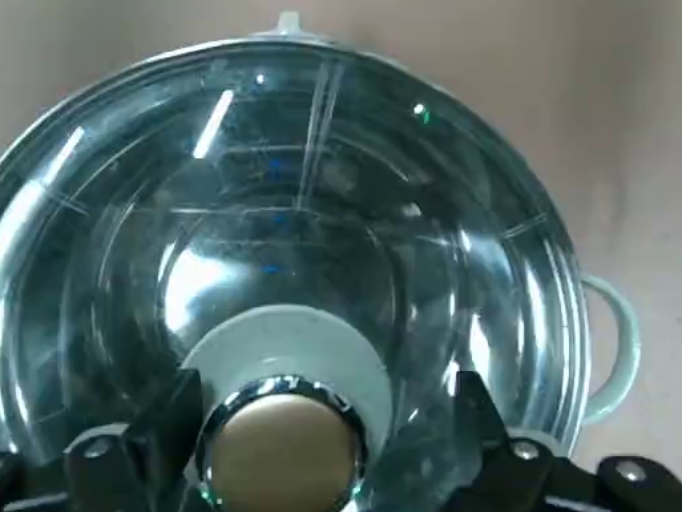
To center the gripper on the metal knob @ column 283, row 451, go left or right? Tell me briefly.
Left, that's it.
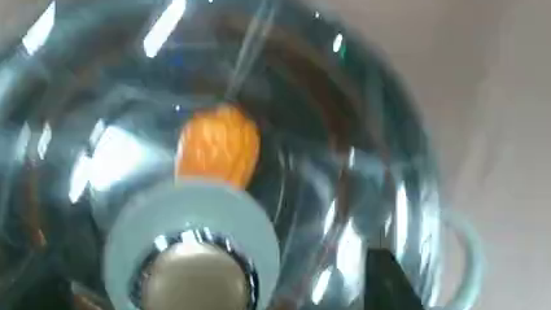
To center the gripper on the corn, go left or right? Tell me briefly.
Left, that's it.
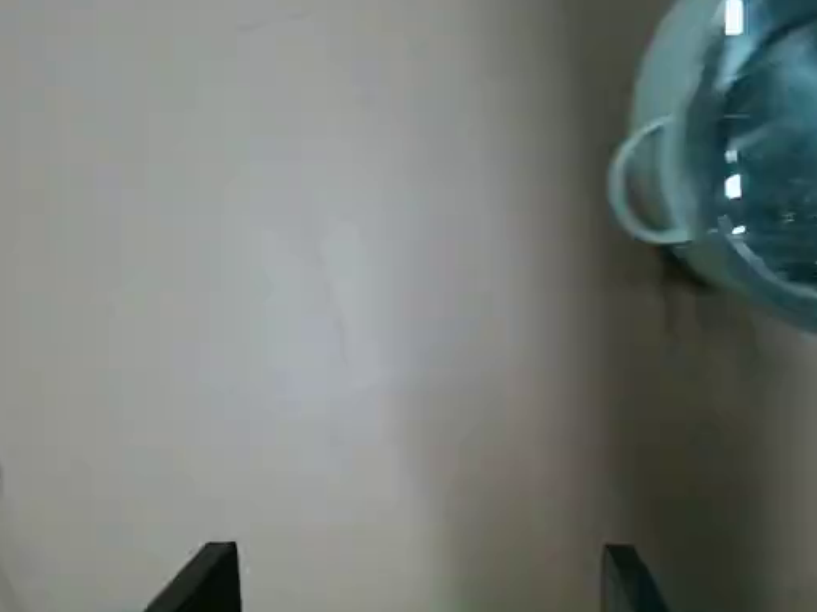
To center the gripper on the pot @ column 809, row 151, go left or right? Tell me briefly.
Right, that's it.
